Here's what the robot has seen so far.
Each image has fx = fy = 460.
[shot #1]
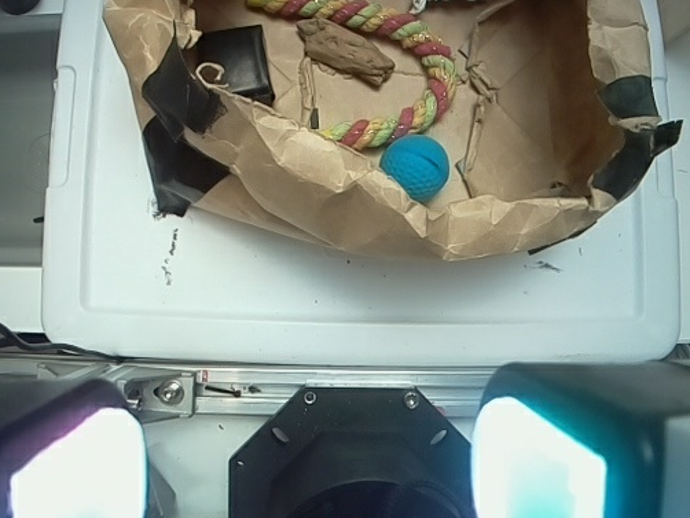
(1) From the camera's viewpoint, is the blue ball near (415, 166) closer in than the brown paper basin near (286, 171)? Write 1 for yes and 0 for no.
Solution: 0
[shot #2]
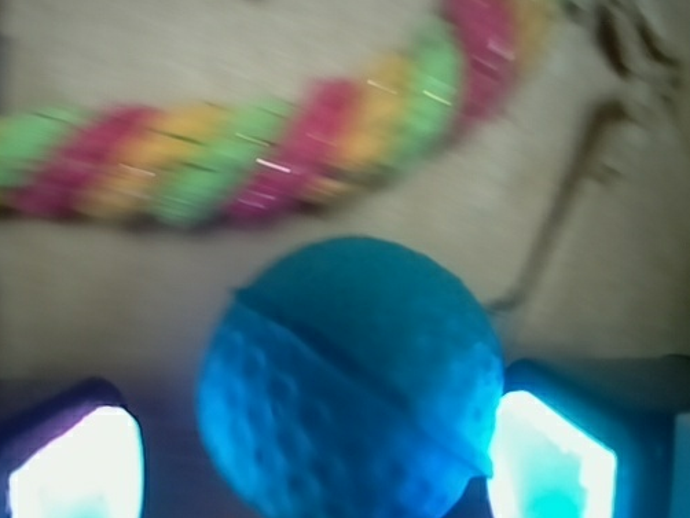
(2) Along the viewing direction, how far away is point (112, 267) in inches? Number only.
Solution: 2.8
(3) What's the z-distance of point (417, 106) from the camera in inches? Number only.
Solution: 2.6
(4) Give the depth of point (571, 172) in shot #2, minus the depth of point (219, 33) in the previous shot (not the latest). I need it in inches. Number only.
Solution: -7.2
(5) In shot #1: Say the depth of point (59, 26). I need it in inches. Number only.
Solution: 11.1
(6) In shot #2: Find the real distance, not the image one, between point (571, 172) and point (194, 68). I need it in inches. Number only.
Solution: 2.6
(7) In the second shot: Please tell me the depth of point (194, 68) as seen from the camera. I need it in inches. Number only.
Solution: 2.8
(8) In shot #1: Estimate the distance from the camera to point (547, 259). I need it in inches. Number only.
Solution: 11.6
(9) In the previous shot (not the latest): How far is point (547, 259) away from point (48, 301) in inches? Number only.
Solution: 12.5
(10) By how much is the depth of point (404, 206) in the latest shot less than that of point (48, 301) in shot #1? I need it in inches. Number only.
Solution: 7.4
